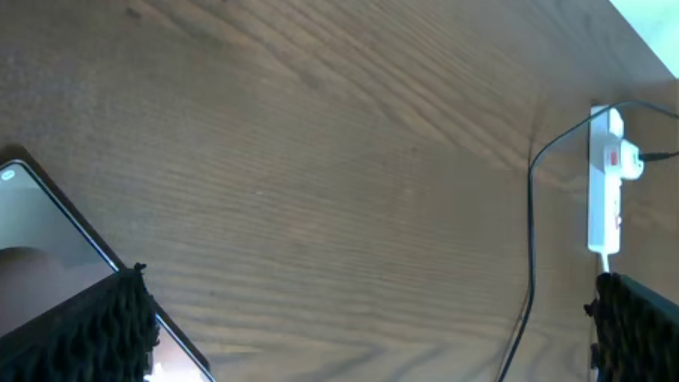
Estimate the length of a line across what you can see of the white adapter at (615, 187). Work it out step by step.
Physical size ≈ 19.9 cm
Edge pixels: (614, 253), (617, 112)
Size in pixels = √((617 - 614)² + (253 - 112)²) = 141 px
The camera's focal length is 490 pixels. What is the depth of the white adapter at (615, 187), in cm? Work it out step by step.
Distance = focal length · physical size / size in pixels = 490 · 19.9 / 141 = 69.2 cm
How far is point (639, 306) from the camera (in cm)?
8.0
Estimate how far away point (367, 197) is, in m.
0.386
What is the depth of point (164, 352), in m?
0.264
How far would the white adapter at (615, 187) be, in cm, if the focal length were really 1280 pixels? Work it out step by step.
Distance = focal length · physical size / size in pixels = 1280 · 19.9 / 141 = 180.7 cm
